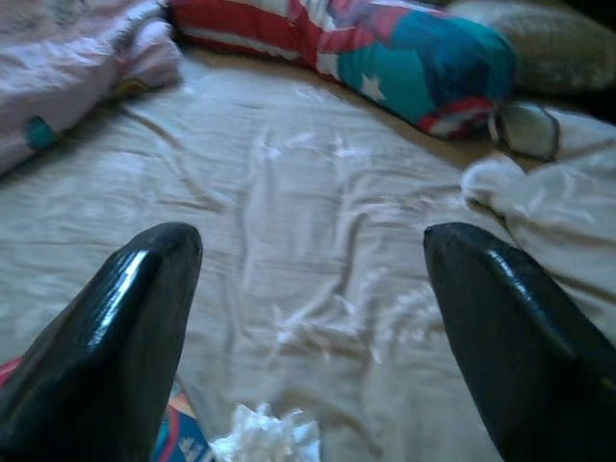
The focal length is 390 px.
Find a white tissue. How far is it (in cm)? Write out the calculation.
Pixel: (260, 437)
Endpoints: (230, 433), (318, 433)
Apparent size = 318 - 230 = 88 px
Physical size ~ 7.6 cm
Depth = focal length * physical size / apparent size = 390 * 7.6 / 88 = 33.7 cm
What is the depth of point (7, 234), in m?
0.487
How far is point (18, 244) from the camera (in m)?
0.476
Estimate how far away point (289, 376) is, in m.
0.376
